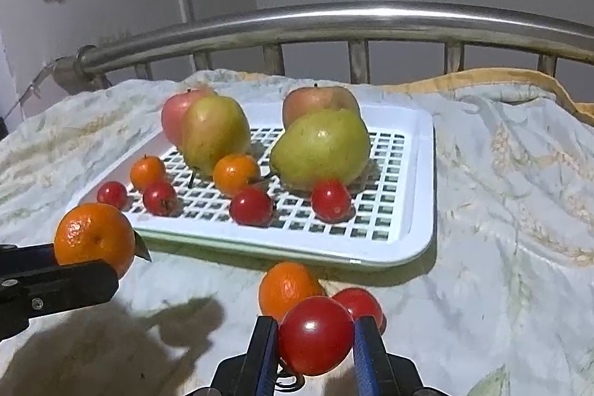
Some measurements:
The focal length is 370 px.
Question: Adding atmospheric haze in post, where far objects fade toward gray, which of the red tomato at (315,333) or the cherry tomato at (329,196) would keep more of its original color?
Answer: the red tomato

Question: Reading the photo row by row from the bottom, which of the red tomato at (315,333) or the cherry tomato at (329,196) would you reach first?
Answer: the red tomato

